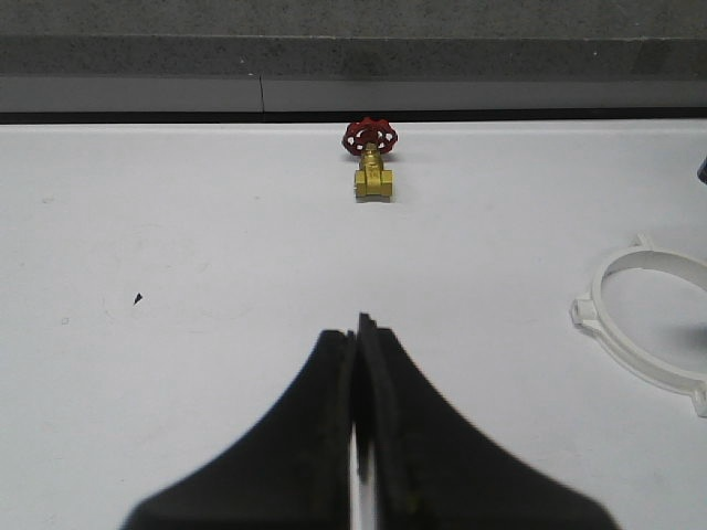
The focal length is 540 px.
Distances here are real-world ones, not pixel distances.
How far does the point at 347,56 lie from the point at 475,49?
0.122m

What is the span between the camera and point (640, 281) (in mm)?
434

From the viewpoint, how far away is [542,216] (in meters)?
0.483

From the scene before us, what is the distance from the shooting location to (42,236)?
1.502 feet

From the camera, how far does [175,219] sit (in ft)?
1.557

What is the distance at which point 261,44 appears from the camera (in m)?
0.507

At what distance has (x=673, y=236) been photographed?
467 millimetres

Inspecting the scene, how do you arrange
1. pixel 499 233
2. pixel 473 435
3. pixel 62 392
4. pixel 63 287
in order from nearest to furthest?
pixel 473 435 < pixel 62 392 < pixel 63 287 < pixel 499 233

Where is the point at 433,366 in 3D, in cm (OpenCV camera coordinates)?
(5.5, 8.8, 37.9)

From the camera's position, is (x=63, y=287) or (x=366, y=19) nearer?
(x=63, y=287)

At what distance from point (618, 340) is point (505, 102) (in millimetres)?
291

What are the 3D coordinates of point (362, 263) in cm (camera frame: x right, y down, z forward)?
(0.7, 1.9, 44.4)

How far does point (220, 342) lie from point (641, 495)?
284 mm

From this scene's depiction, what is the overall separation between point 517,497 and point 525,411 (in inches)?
12.63

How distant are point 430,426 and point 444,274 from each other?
36.3cm

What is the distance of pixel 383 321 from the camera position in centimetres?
40.7

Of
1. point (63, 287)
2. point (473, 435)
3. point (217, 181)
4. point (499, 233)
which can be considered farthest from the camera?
point (217, 181)

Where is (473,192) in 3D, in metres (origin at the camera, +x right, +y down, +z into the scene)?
(0.111, -0.045, 0.505)

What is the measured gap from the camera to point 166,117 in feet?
1.892

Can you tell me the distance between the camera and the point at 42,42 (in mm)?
498

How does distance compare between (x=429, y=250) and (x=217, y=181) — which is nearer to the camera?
(x=429, y=250)

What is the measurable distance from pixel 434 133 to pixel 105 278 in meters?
0.342

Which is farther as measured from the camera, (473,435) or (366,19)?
(366,19)
